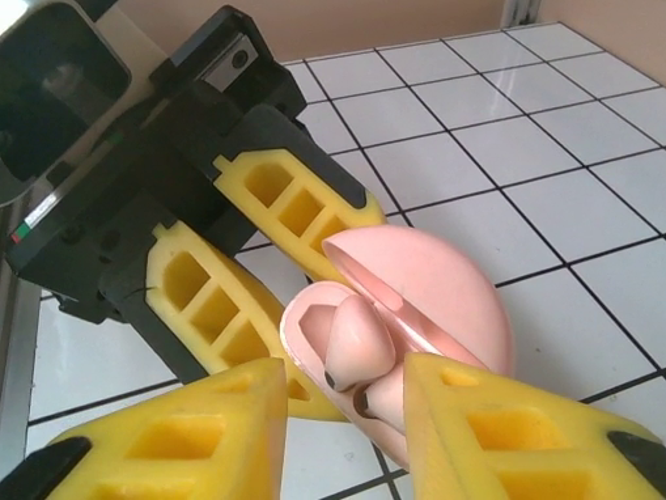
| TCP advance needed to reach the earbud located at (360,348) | 0.8 centimeters. |
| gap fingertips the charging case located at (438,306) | 2.3 centimeters. |
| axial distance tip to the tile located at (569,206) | 34.6 centimeters. |
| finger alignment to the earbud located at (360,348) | 0.3 centimeters right, then 0.1 centimeters up. |
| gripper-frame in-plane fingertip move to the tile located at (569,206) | 21.3 centimeters right, then 14.9 centimeters down. |
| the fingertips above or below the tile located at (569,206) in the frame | Below. |
